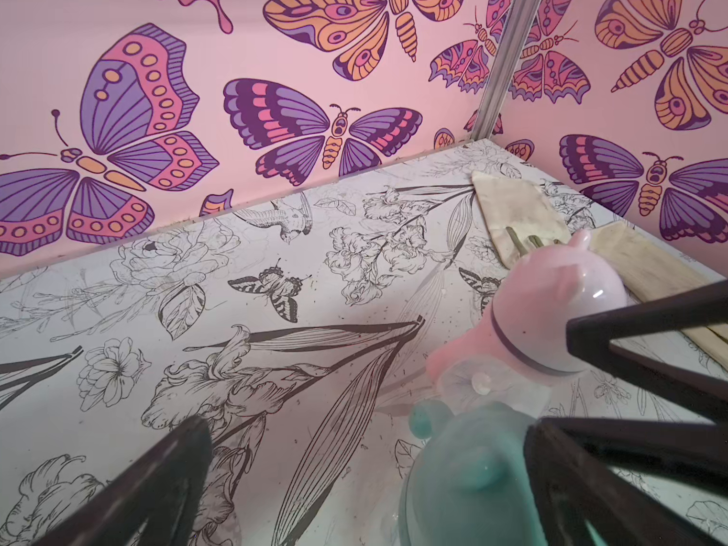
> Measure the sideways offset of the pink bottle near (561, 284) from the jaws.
right: 10.4 centimetres
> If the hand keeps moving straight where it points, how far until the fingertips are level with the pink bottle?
8.6 centimetres
